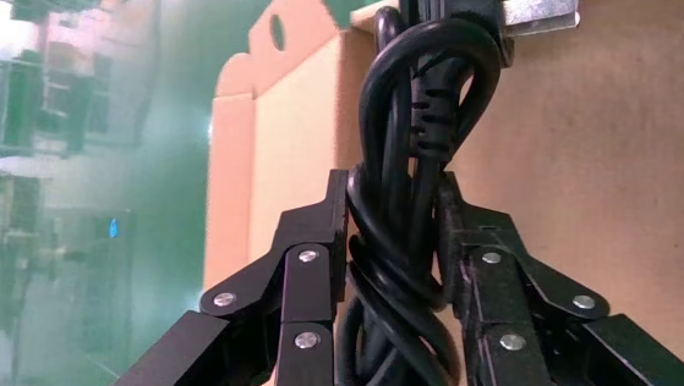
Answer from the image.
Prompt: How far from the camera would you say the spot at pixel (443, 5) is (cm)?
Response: Estimated at 13.8 centimetres.

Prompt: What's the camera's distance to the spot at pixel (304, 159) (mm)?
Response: Its depth is about 349 millimetres.

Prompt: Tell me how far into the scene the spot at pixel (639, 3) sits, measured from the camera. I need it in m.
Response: Maybe 0.236 metres.

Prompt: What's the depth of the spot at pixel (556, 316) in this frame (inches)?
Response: It's 4.2 inches away.

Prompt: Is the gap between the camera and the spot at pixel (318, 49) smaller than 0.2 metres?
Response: Nope.

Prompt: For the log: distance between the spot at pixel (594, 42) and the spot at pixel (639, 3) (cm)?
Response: 2.5 centimetres or so.

